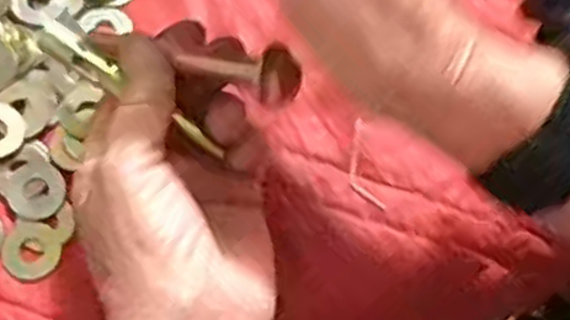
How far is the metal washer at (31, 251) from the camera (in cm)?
35.3
